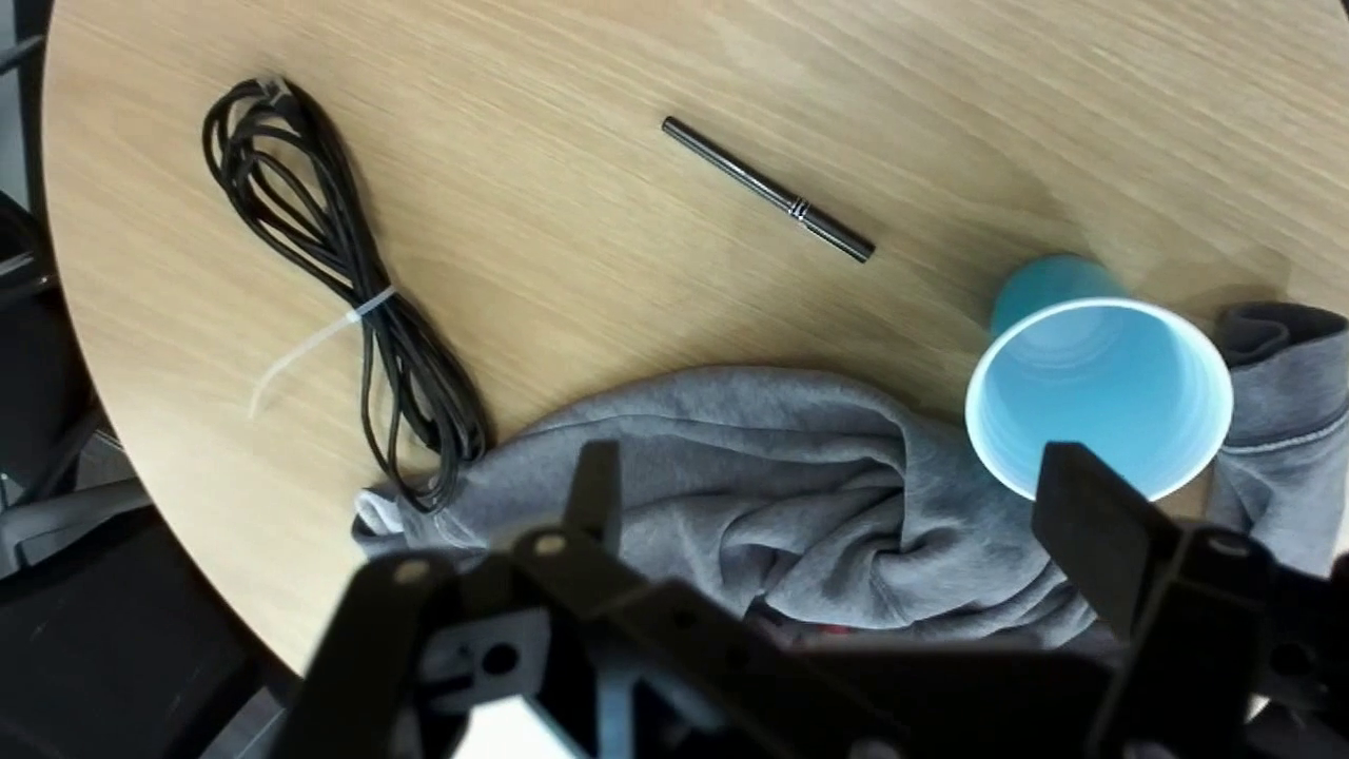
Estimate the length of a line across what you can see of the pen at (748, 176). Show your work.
True size ≈ 13.7 cm
Edges: (663, 121), (871, 257)
Size in the image = sqrt((871 - 663)^2 + (257 - 121)^2) = 249 px
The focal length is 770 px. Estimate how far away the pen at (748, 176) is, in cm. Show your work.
Depth = focal length * true size / size in the image = 770 * 13.7 / 249 = 42.4 cm
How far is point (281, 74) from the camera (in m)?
0.486
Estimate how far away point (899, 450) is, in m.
0.402
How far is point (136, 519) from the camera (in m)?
1.139
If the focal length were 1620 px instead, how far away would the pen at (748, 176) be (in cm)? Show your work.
Depth = focal length * true size / size in the image = 1620 * 13.7 / 249 = 89.1 cm
